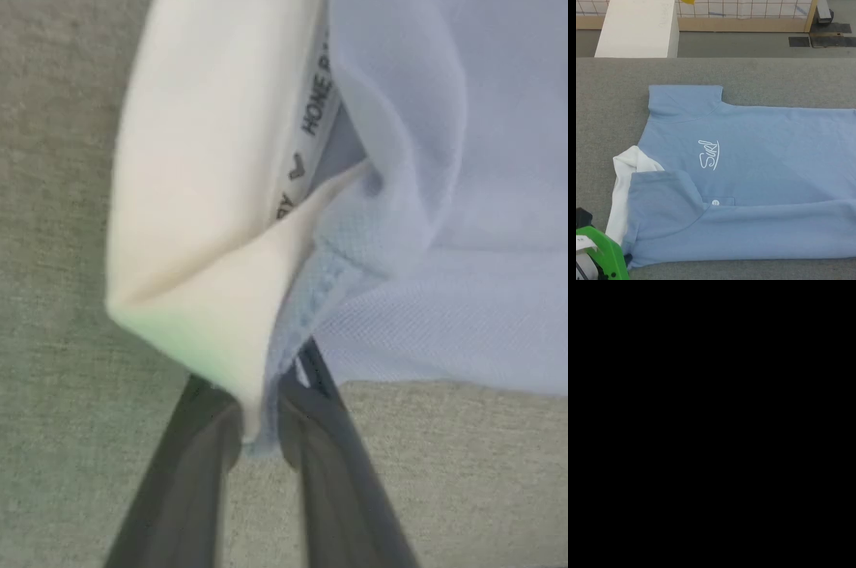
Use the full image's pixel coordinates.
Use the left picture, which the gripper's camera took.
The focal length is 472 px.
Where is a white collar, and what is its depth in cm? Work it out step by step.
Position in the image: (198, 205)
Opposite edges: (114, 162), (319, 210)
Apparent span = sqrt((319 - 114)^2 + (210 - 162)^2) = 211 px
Actual span ≈ 4.2 cm
Distance = focal length * actual span / apparent span = 472 * 4.2 / 211 = 9.4 cm
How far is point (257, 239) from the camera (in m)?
0.093
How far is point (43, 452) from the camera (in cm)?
11.5
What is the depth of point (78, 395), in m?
0.112
